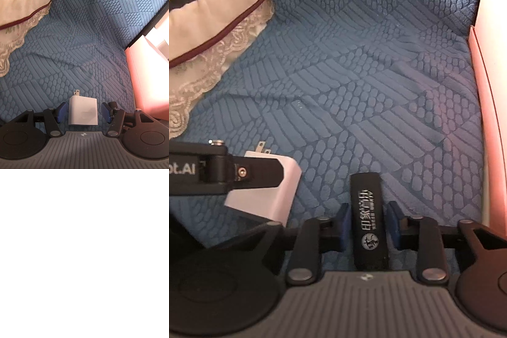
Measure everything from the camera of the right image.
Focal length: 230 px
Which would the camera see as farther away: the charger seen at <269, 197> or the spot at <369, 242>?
charger seen at <269, 197>
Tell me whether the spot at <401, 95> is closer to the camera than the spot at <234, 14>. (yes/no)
yes
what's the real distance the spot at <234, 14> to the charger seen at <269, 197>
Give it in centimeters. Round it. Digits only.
27
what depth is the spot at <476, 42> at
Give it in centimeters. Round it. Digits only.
21
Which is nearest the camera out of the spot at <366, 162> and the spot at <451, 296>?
spot at <451, 296>
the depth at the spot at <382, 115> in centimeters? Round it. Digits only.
19
